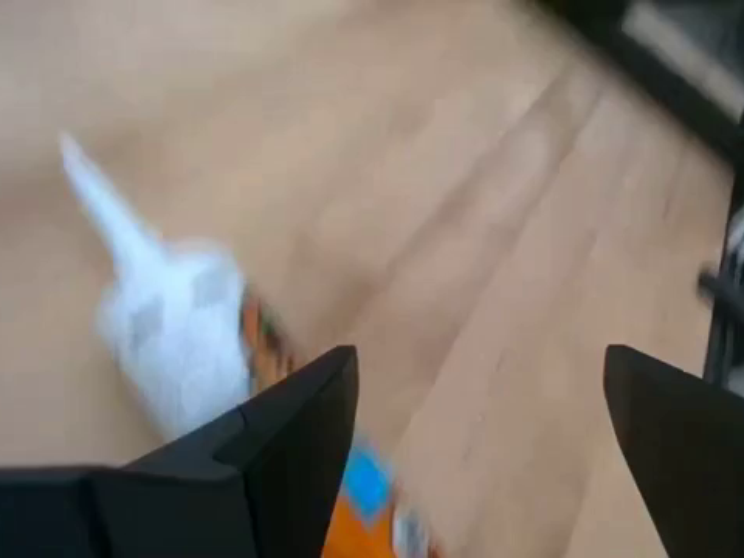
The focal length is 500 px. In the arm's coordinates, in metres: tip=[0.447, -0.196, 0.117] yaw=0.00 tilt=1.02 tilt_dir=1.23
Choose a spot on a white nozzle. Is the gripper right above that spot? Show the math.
White nozzle: at (157, 316)
Where the gripper would land: (359, 454)
Error right in the picture ≈ -0.071 m
Error up in the picture ≈ 0.033 m
Picture right, in the arm's axes = (cos(yaw), sin(yaw)) = (cos(0.00), sin(0.00)) = (1.000, 0.000)
Picture up, in the arm's axes = (-sin(yaw), cos(yaw)) = (0.000, 1.000)
Move = error right × picture right + error up × picture up = -0.071 × (1.000, 0.000) + 0.033 × (0.000, 1.000) = (-0.071, 0.033) m
New position = tip + move = (0.447, -0.196) + (-0.071, 0.033) = (0.376, -0.163) m
Distance to move = √((-0.071)² + 0.033²) = 0.078 m
Lined up (within 0.02 m)? 0.078 ≥ 0.02, so no
